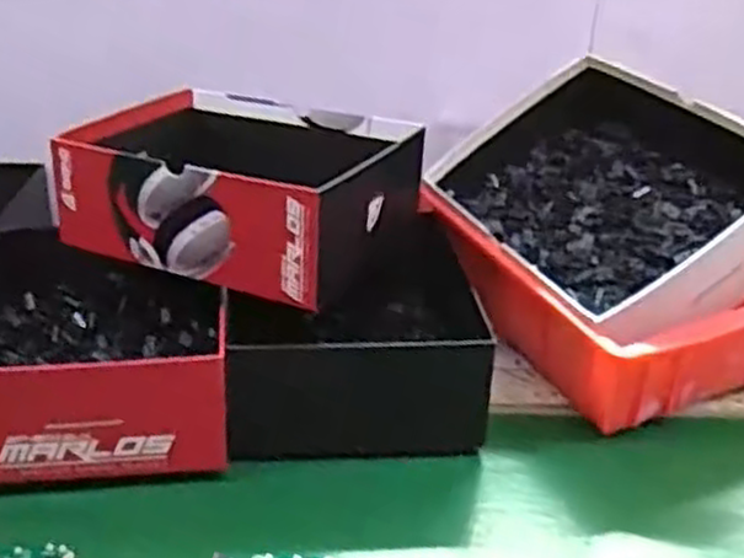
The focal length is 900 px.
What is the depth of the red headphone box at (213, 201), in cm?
73.6
